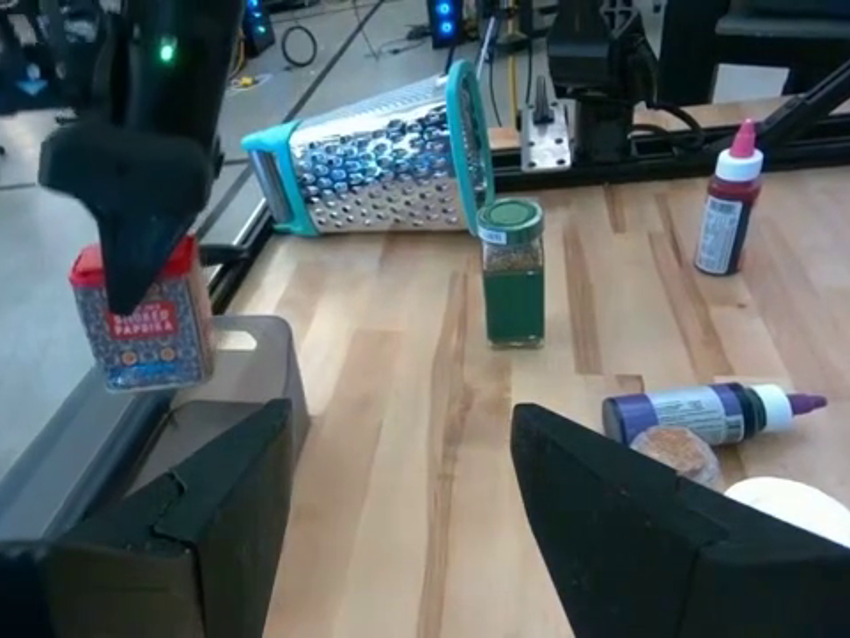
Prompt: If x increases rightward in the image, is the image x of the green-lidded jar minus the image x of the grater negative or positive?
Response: Positive.

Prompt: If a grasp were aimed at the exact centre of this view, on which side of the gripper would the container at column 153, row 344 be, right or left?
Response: Left.

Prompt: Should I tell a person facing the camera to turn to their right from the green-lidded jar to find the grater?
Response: Yes.

